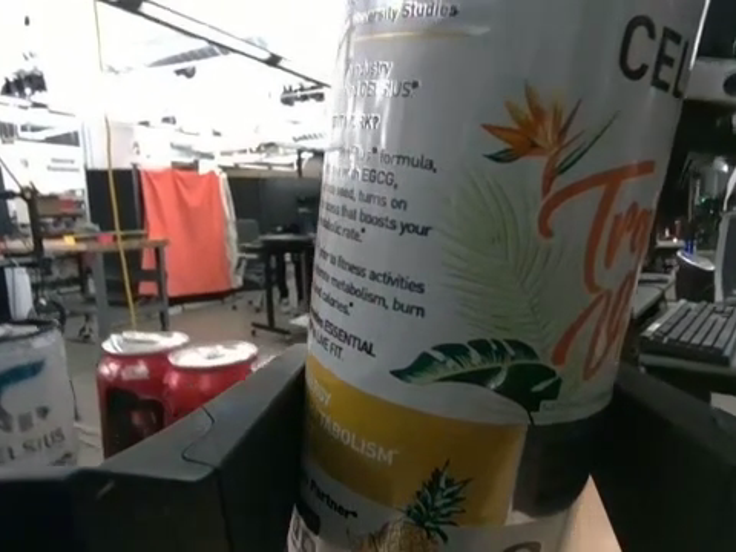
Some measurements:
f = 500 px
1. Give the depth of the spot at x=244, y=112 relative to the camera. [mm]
5326 millimetres
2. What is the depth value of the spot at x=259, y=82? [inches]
208.8 inches
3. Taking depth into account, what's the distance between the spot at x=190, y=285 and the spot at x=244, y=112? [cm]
190.2 centimetres
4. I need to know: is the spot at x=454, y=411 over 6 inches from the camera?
nope
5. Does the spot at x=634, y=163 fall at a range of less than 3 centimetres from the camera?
nope
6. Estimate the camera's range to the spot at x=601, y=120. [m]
0.063 metres
